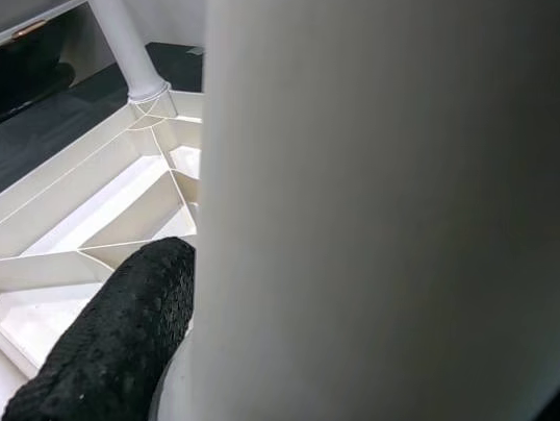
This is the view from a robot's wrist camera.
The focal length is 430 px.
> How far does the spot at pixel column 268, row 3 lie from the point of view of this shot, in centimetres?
approximately 4.4 centimetres
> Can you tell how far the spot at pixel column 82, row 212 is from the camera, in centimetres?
approximately 39.0 centimetres
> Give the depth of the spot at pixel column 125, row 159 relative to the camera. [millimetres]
approximately 429 millimetres
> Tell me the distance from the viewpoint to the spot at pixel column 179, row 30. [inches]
approximately 26.9 inches
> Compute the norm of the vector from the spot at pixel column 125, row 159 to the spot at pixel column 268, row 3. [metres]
approximately 0.416 metres
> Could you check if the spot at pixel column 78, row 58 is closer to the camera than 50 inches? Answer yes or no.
yes
